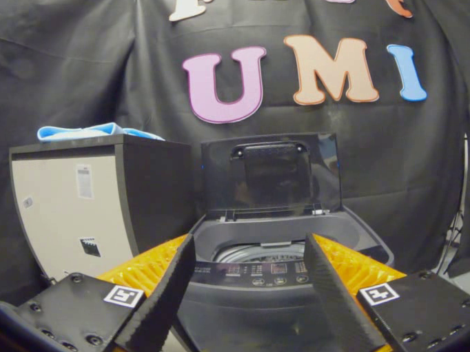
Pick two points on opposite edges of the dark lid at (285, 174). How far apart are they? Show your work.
Actual size ≈ 35.3 cm
Opposite edges: (204, 178), (338, 172)
Apparent size = sqrt((338 - 204)^2 + (178 - 172)^2) = 134 px
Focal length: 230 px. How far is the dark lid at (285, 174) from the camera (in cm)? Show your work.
Distance = focal length * actual size / apparent size = 230 * 35.3 / 134 = 60.6 cm
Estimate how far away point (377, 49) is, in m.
0.756
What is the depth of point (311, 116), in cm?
76.8
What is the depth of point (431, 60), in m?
0.742
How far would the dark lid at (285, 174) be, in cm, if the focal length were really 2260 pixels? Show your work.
Distance = focal length * actual size / apparent size = 2260 * 35.3 / 134 = 595.4 cm
